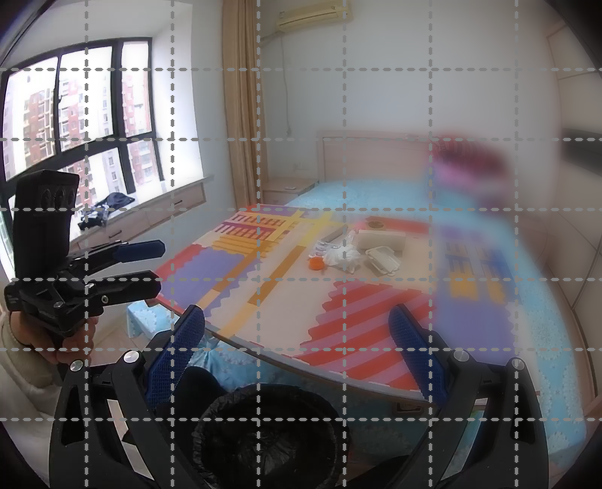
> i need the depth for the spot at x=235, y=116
1.71 m
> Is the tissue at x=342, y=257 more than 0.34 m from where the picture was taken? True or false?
True
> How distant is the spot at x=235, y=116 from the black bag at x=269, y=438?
2.09 m
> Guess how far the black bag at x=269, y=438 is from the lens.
0.37 m
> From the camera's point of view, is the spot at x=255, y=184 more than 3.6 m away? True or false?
False
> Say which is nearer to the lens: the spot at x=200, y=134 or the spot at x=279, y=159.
The spot at x=200, y=134
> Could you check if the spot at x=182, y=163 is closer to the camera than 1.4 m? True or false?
False
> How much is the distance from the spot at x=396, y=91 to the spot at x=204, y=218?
2.00 m
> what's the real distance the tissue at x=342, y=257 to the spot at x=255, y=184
1.86 m
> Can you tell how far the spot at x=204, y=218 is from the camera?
1.83 m
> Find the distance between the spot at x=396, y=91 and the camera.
1.55 m
